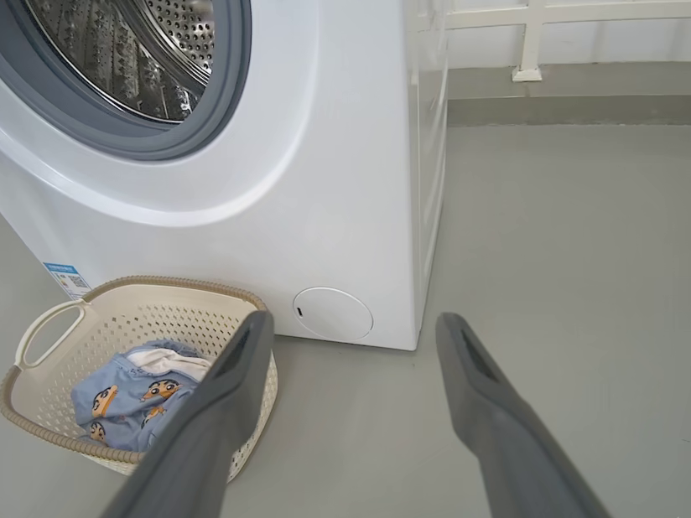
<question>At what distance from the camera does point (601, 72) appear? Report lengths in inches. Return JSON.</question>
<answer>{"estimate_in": 37}</answer>
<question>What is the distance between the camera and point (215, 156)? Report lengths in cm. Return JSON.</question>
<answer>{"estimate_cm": 41}</answer>
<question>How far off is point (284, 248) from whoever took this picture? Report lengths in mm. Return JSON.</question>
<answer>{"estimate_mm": 451}</answer>
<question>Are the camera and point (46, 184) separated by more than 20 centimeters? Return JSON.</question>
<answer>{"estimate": true}</answer>
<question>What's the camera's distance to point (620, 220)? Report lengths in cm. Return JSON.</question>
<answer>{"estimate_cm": 67}</answer>
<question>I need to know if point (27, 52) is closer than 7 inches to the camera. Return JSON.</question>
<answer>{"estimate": false}</answer>
